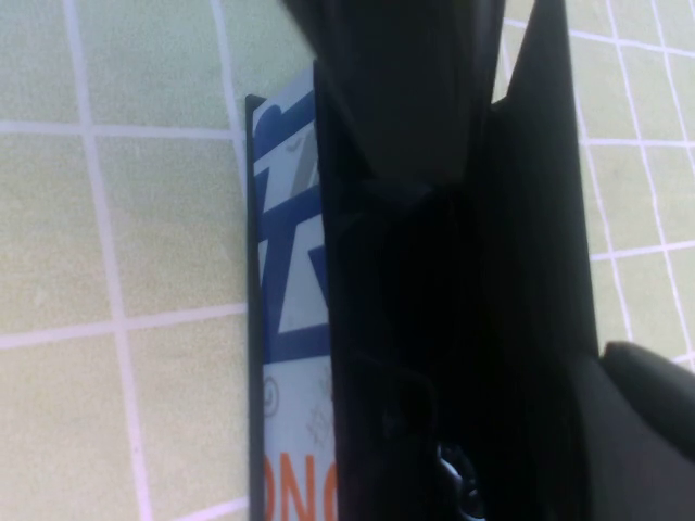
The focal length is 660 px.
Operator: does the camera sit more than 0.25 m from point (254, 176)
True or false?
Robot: false
